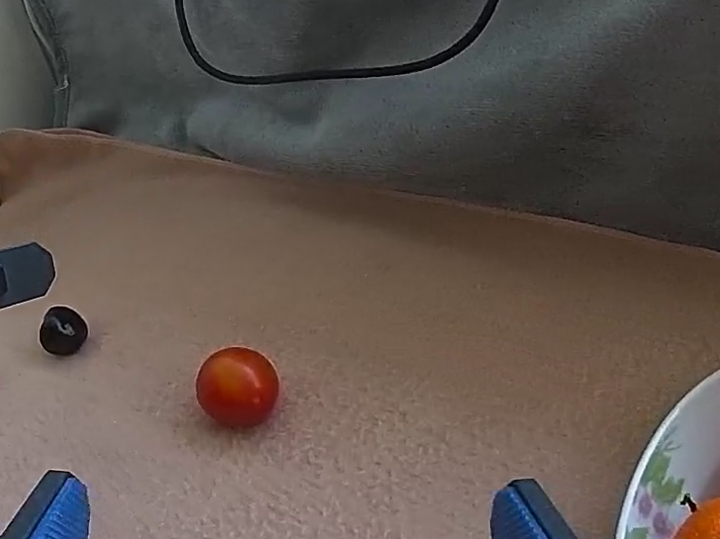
Quick check: width of the red cherry tomato at (240, 387)?
1) 1.8 cm 2) 9.8 cm 3) 3.2 cm 4) 5.6 cm

3

For my depth test, please say which of the white floral plate at (702, 449) and the red cherry tomato at (240, 387) is the farther object.
1) the white floral plate 2) the red cherry tomato

2

